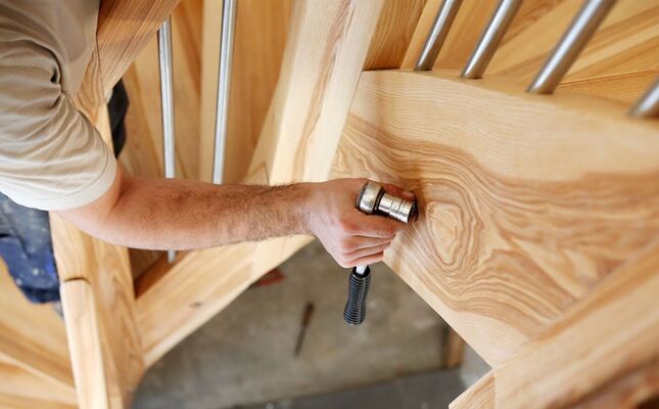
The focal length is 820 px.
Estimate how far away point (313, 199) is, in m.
1.031
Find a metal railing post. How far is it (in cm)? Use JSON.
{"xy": [167, 103], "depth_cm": 125.6}
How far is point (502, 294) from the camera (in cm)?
89.4
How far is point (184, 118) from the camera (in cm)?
176.4
